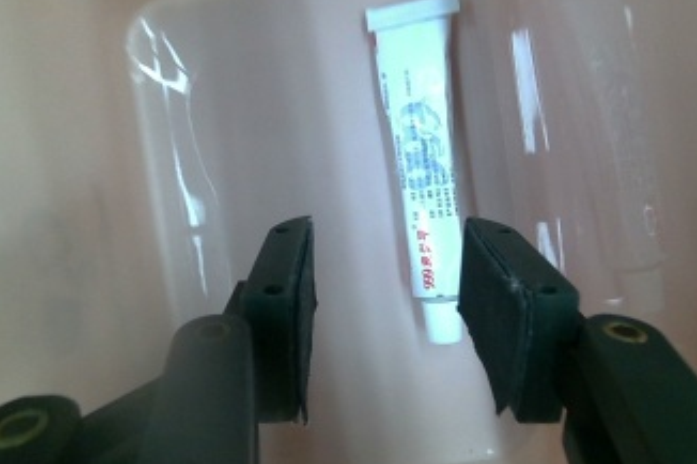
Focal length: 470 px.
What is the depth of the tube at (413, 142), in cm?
17.9
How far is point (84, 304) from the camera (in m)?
0.194
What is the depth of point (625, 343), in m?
0.066
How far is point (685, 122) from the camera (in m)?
0.178
